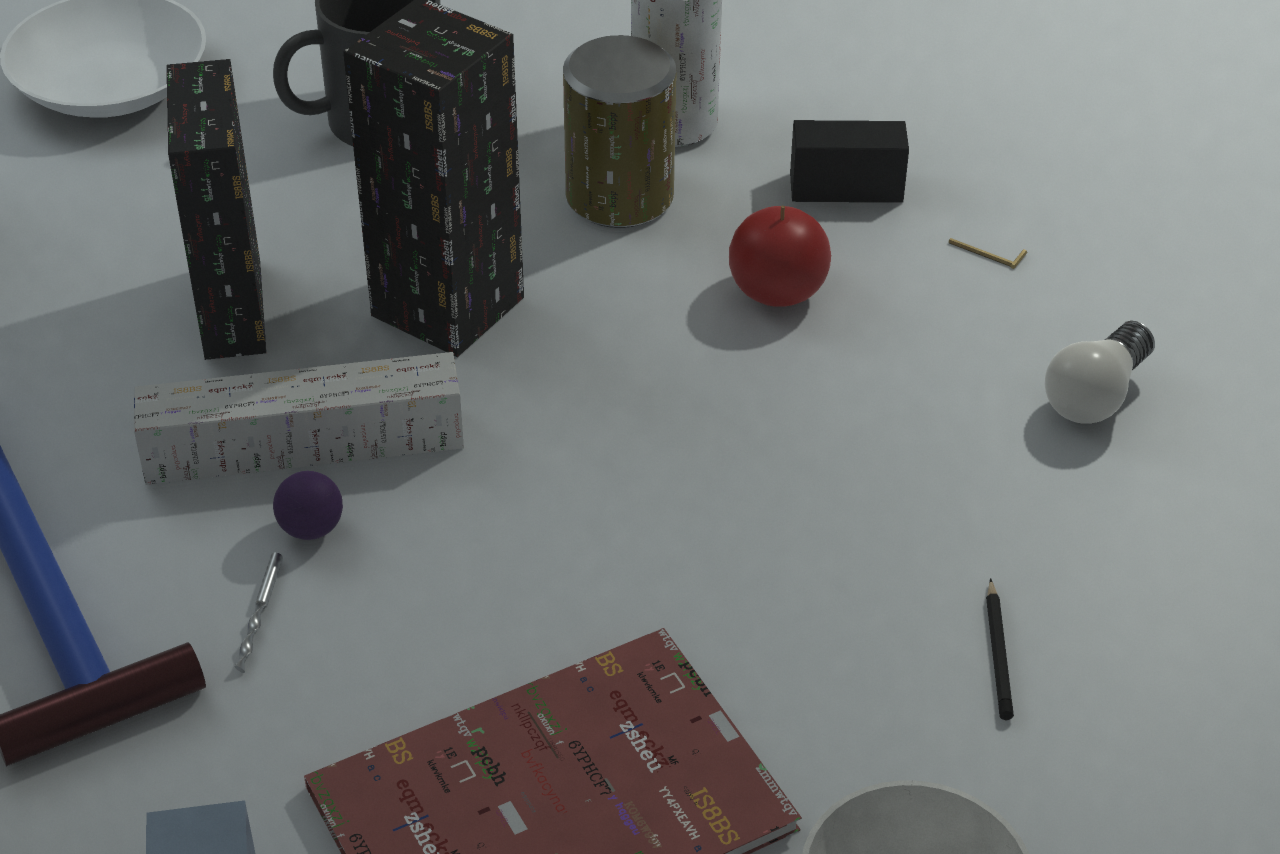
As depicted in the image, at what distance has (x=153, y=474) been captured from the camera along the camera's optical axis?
1298 mm

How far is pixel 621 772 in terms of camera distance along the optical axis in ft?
3.738

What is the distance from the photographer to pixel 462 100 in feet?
4.167

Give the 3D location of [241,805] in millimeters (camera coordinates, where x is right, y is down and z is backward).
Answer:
(-196, 186, -1078)

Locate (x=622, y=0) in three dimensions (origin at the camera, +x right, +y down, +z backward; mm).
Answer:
(-13, -327, -1682)

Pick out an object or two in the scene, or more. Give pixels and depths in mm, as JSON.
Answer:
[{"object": "can", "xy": [619, 130], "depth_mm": 1421}, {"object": "hex key", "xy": [988, 254], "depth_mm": 1458}]

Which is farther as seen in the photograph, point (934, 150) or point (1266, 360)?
point (934, 150)

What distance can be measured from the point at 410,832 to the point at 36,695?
0.232 meters

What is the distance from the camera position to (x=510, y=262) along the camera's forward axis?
4.574 ft

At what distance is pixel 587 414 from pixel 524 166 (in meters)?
0.255

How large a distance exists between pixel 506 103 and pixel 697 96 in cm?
23.8

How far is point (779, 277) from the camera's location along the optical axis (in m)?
1.385

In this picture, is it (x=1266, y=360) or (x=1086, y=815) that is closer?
(x=1086, y=815)

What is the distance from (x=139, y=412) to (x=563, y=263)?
313 mm

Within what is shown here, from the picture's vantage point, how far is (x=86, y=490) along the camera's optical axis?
4.267ft

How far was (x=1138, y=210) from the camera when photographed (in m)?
1.499

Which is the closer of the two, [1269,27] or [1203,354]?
[1203,354]

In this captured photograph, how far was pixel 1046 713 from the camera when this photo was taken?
46.58 inches
